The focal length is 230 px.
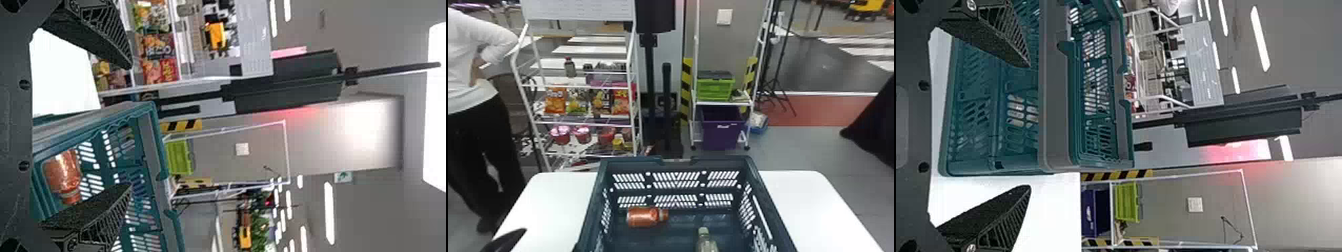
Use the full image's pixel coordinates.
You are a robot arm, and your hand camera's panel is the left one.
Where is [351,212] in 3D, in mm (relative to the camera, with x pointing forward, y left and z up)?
(3387, -1931, -1317)

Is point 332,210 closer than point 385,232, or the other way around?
point 385,232

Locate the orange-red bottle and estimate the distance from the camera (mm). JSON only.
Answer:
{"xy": [63, 173], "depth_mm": 456}

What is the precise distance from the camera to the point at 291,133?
2252 mm

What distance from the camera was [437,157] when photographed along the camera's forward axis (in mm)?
1722

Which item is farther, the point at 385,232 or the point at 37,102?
the point at 385,232

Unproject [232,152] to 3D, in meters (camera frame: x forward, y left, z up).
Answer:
(2.343, -0.091, -0.285)

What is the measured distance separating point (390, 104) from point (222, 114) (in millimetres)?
1593

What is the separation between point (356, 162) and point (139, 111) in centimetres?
238.5

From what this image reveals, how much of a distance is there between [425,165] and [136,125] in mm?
2312

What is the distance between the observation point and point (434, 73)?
5.424ft

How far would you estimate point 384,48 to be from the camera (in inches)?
93.32

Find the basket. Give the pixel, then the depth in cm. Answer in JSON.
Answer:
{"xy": [153, 157], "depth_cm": 49.9}

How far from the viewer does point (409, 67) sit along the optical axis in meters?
1.337

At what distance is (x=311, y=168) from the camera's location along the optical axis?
2.301 m

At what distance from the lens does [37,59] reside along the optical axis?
509 mm

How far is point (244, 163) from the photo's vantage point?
2.351 meters

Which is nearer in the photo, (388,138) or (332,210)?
(388,138)

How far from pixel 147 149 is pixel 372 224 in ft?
11.041
